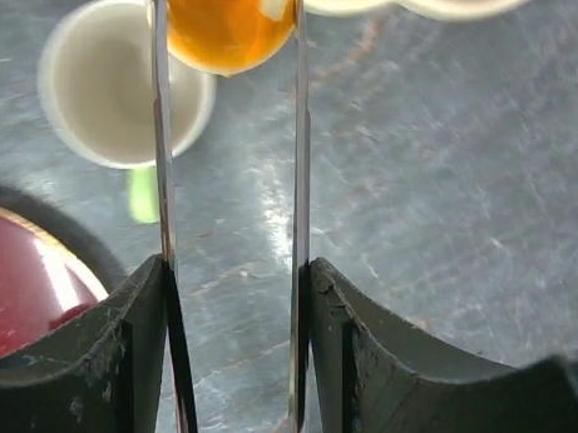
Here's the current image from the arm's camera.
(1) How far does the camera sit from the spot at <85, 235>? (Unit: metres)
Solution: about 0.345 m
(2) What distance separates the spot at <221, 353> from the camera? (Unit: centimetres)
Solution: about 38.4 cm
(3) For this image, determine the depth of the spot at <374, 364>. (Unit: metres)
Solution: about 0.077 m
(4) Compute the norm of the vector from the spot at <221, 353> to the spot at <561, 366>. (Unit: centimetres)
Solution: about 36.5 cm
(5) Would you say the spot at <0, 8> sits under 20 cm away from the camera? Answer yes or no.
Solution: no
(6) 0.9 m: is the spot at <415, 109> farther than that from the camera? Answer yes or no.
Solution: no
